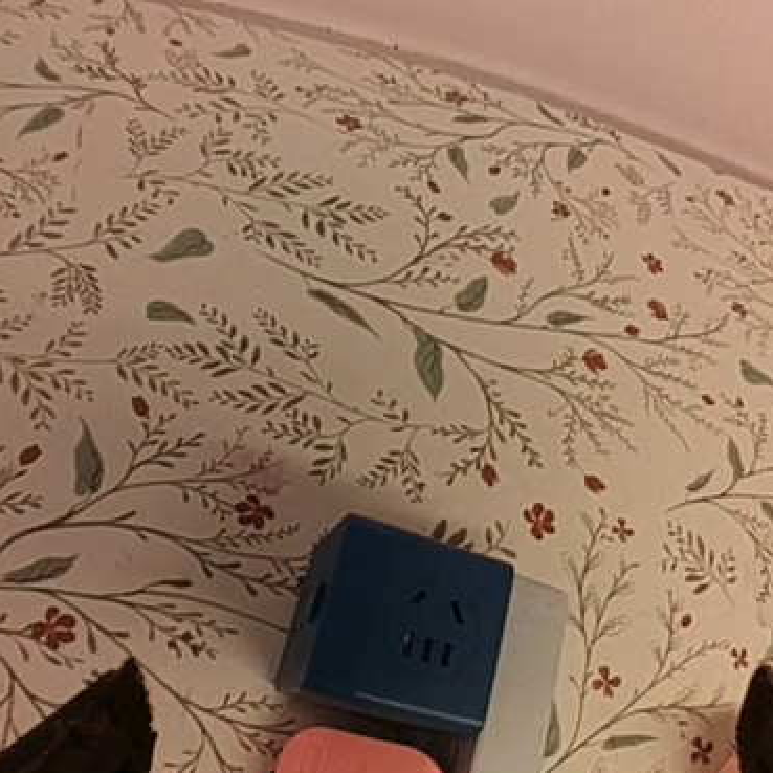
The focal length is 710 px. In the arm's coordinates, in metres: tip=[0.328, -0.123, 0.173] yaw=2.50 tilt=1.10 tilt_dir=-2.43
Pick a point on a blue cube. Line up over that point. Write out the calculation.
Blue cube: pixel (401, 610)
Where the gripper would land: (265, 756)
Gap right in the picture: about 0.029 m
Gap up in the picture: about 0.045 m
Picture right, in the arm's axes = (cos(yaw), sin(yaw)) = (cos(2.50), sin(2.50)) = (-0.801, 0.598)
Picture up, in the arm's axes = (-sin(yaw), cos(yaw)) = (-0.598, -0.801)
Move = gap right * picture right + gap up * picture up = 0.029 * (-0.801, 0.598) + 0.045 * (-0.598, -0.801) = (-0.050, -0.019) m
New position = tip + move = (0.328, -0.123) + (-0.050, -0.019) = (0.278, -0.142) m
Length of the move = sqrt((-0.050)^2 + (-0.019)^2) = 0.053 m
Lined up before moving (within 0.02 m)? 0.053 >= 0.02, so no
